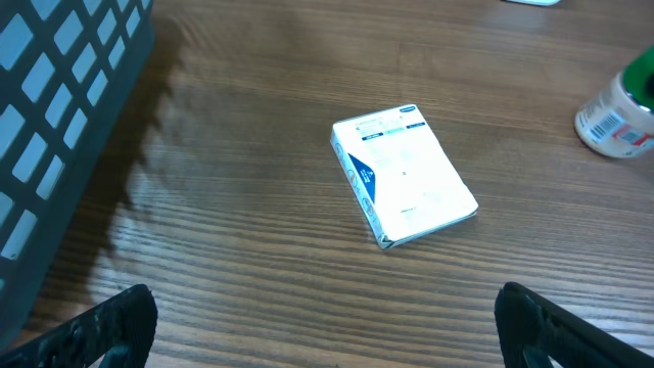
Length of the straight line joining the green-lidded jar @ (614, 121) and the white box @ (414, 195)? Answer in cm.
20.2 cm.
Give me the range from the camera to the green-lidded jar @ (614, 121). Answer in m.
0.289 m.
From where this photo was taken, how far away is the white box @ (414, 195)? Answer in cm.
24.9 cm.
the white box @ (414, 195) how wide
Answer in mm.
80 mm.
